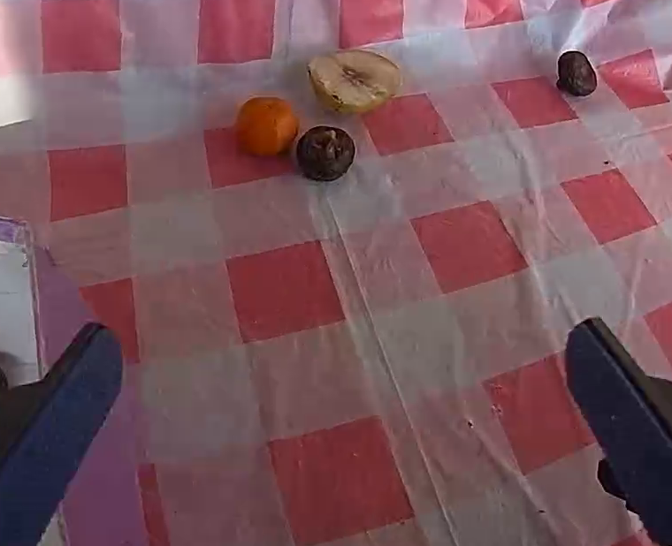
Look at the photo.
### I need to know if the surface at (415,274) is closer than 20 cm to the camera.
No

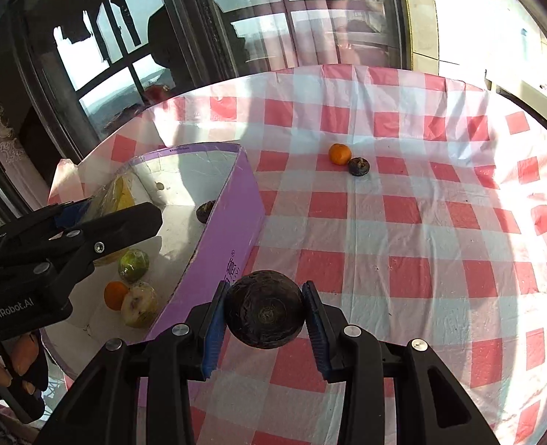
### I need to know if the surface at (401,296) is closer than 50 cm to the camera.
Yes

